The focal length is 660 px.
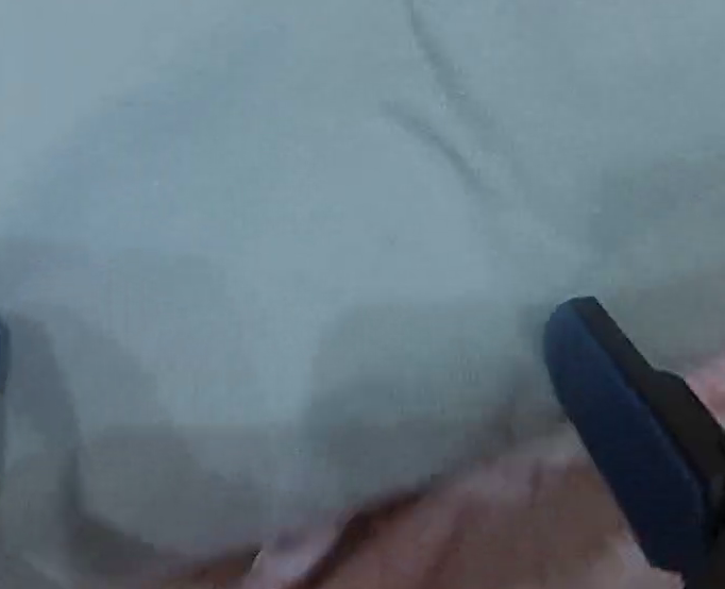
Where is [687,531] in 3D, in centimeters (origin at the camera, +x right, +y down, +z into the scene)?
(4.4, 3.4, 7.7)

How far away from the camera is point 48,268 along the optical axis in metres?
0.134

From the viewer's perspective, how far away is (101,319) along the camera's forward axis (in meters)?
0.132

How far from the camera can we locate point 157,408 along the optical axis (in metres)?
0.128

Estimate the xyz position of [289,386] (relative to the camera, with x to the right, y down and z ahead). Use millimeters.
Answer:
(-14, 19, 131)

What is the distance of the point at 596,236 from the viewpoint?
140mm

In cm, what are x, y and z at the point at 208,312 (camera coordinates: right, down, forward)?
(-3.1, 0.4, 13.3)

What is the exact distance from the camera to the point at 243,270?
136 mm

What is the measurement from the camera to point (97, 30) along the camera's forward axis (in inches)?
5.44

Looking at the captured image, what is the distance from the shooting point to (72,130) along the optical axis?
0.453 feet

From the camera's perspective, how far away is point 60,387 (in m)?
0.127

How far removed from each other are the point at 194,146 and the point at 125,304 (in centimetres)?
3.9

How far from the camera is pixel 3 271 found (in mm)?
133
